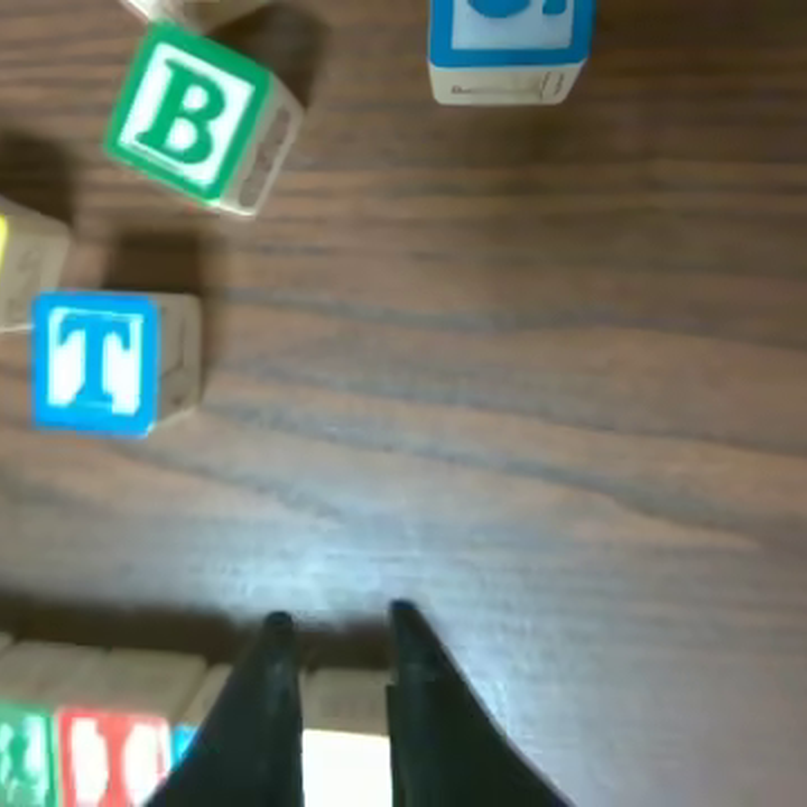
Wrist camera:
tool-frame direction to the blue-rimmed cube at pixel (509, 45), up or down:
up
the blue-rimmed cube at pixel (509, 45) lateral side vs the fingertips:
right
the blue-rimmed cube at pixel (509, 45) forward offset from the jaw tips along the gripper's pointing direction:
8.3 cm
